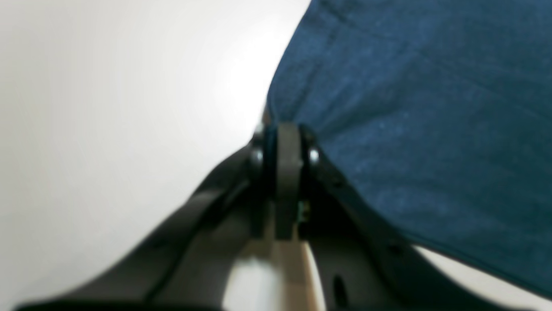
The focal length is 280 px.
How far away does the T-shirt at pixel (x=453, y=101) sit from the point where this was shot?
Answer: 15.3 centimeters
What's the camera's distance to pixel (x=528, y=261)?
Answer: 13.3 centimeters
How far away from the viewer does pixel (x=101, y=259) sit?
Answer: 11.5 centimeters
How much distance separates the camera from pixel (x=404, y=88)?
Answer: 15.1 centimeters
